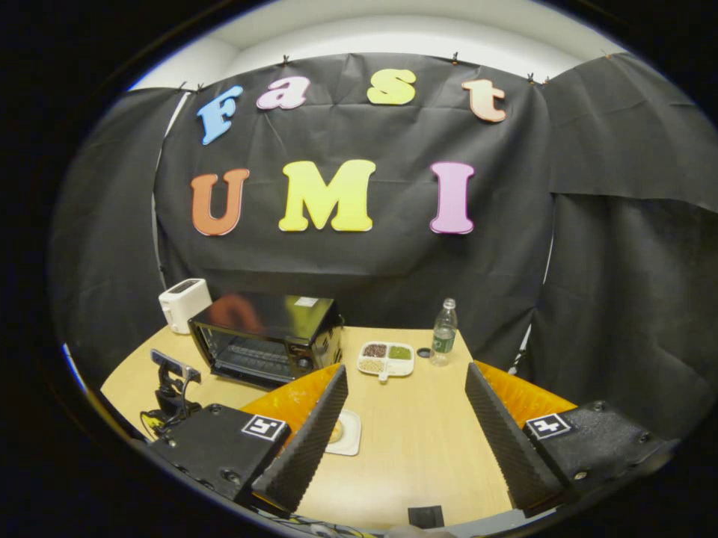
Operator: What's the camera-distance offset of the spot at column 443, row 363 beyond the plate @ column 349, row 441?
Robot: That's about 0.242 m.
Operator: I'm checking: the oven @ column 263, row 339 further than 0.22 m from the camera? Answer yes or no.
Robot: yes
Operator: Check which of the white compartment dish @ column 387, row 359 and the spot at column 449, row 410 is farther from the camera.
Robot: Looks like the white compartment dish @ column 387, row 359.
Operator: Looking at this photo, would you say the spot at column 532, row 376 is nearer to the camera than the spot at column 471, row 441? Answer yes or no.
Robot: no
Operator: Which has more distance from the camera: the spot at column 283, row 376 or the spot at column 371, row 109?
Robot: Looks like the spot at column 371, row 109.
Operator: What's the range from the camera to the spot at column 405, row 164?
Robot: The camera is 0.748 m from the spot at column 405, row 164.
Operator: How far do you reckon the spot at column 449, row 410 is from the plate @ column 349, row 441?
Robot: approx 0.251 m
Operator: I need the actual distance from the white compartment dish @ column 387, row 359 to the spot at column 532, row 376, not the on-screen one.
Robot: Best guess: 0.742 m.
